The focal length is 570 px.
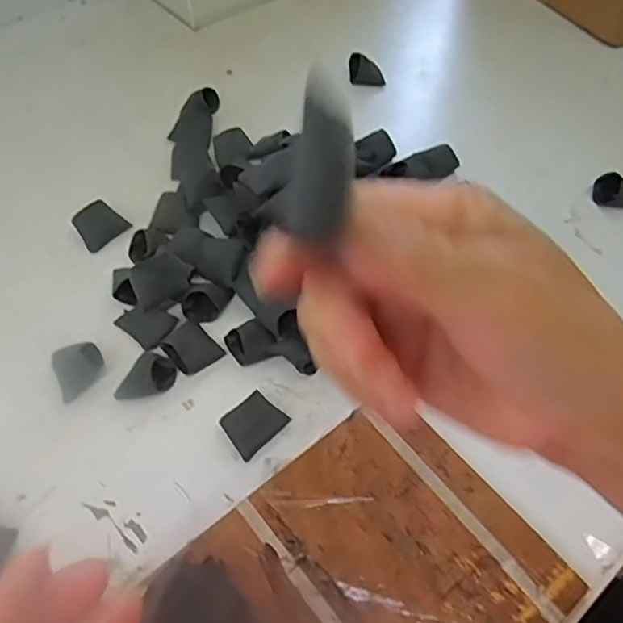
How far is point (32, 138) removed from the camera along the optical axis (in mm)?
637

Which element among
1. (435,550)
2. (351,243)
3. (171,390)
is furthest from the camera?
(171,390)

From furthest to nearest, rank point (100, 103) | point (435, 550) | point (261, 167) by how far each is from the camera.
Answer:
point (100, 103)
point (261, 167)
point (435, 550)

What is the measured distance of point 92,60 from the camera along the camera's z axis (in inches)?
27.76

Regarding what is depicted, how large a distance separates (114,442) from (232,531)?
11.3 cm

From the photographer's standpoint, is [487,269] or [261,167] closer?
[487,269]

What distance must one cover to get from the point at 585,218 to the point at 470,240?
1.445 ft

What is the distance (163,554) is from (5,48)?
656 mm

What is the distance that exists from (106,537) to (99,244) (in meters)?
0.256

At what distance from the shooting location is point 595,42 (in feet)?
2.328

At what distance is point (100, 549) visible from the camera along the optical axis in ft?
1.207

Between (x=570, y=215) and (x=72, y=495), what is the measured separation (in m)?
0.488

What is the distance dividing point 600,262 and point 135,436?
41.9 cm

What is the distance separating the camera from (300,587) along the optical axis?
347mm

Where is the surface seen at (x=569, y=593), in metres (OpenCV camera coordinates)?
(0.157, 0.172, 0.350)

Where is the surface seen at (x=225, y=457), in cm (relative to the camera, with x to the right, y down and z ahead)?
(-6.1, 10.4, 40.5)

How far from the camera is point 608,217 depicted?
1.783 feet

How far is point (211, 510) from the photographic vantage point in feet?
1.261

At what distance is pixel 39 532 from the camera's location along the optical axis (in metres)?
0.372

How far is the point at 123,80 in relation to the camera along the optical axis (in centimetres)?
68.2

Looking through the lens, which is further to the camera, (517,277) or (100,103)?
(100,103)

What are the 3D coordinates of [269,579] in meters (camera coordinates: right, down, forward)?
(-0.025, 0.162, 0.348)
